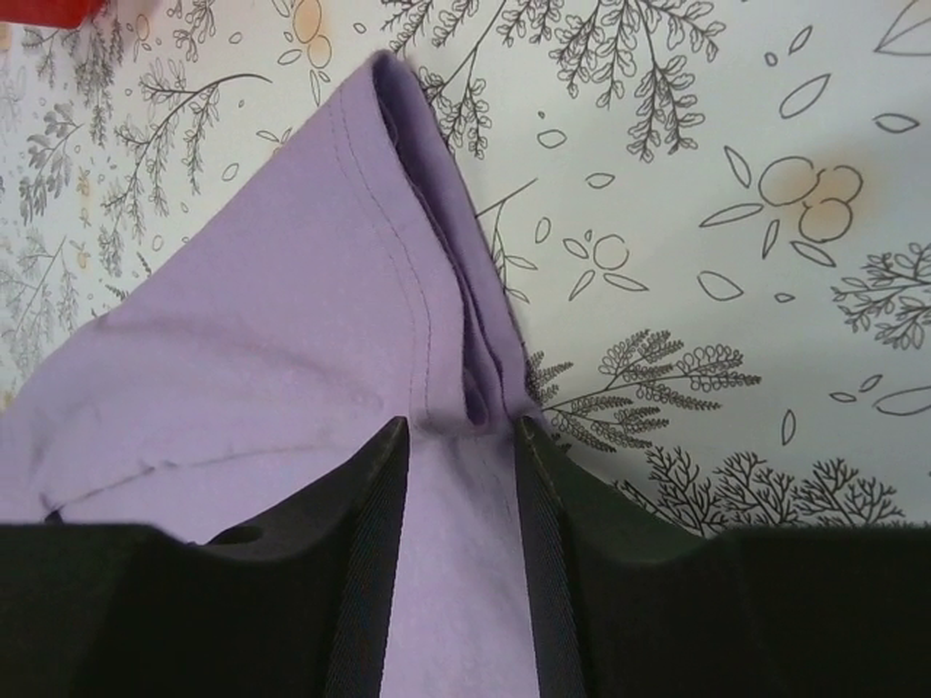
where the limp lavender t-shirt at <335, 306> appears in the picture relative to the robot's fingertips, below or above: Above.
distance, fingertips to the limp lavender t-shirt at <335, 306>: 0.058m.
